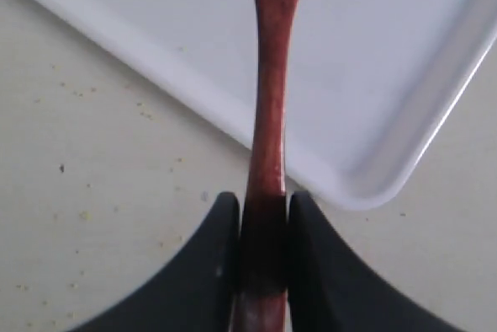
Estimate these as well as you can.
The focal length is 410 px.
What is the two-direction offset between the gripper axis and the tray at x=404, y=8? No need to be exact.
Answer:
8 centimeters to the right; 4 centimeters up
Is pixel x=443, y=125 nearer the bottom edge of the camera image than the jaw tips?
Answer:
no
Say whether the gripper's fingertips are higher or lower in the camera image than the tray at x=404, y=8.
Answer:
lower
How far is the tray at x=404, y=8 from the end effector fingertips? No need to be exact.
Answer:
17 centimeters
